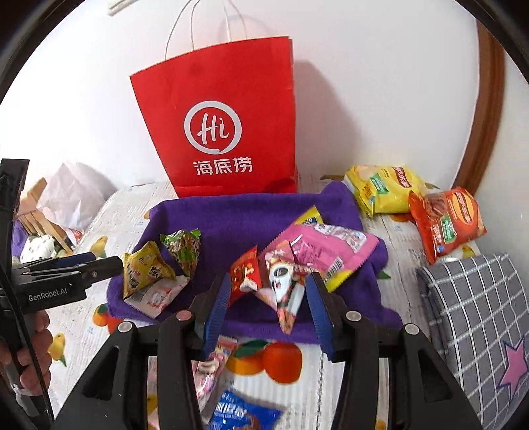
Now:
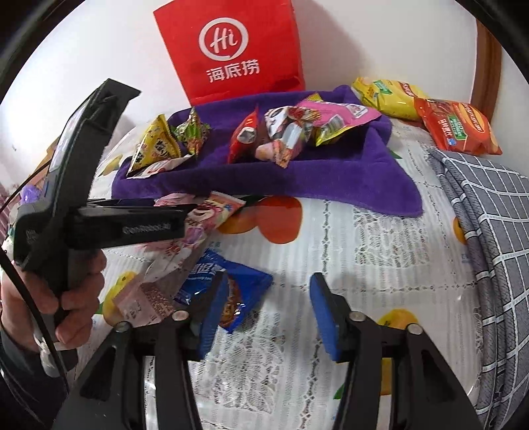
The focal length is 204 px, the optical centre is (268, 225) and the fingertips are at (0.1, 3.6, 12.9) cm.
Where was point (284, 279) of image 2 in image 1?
[289, 409]
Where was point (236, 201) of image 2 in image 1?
[238, 343]
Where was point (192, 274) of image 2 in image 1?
[219, 411]
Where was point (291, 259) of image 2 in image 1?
[294, 395]
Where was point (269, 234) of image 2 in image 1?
[275, 376]
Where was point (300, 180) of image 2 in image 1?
[301, 336]
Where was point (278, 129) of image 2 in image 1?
[283, 297]
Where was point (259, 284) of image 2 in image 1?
[272, 418]
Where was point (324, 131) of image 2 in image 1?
[325, 280]
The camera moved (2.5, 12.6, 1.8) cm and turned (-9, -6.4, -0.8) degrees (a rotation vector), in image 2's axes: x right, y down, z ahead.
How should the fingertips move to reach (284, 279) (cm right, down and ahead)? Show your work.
Match in image 1: (289, 409)
Lens distortion: too large to triangulate
Depth by eye ≈ 15.1 cm
Right of the camera = (x − centre x) × depth ÷ focal length = (284 − 268) × 15.1 ÷ 204 = 1.2 cm
Down from the camera = (y − centre y) × depth ÷ focal length = (279 − 225) × 15.1 ÷ 204 = 4.0 cm
From the fingertips = (right, down, depth) − fingertips = (1.2, 4.0, 15.1) − (0.1, 3.6, 12.9) = (1.1, 0.4, 2.2) cm
Would the fingertips close on that exact spot? no
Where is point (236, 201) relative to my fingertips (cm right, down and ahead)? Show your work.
Match in image 1: (238, 343)
Lens distortion: too large to triangulate
Depth by eye ≈ 19.3 cm
Right of the camera = (x − centre x) × depth ÷ focal length = (236 − 268) × 19.3 ÷ 204 = -3.0 cm
Down from the camera = (y − centre y) × depth ÷ focal length = (201 − 225) × 19.3 ÷ 204 = -2.3 cm
From the fingertips = (right, down, depth) − fingertips = (-3.0, -2.3, 19.3) − (0.1, 3.6, 12.9) = (-3.1, -5.9, 6.4) cm
Would the fingertips close on that exact spot? no
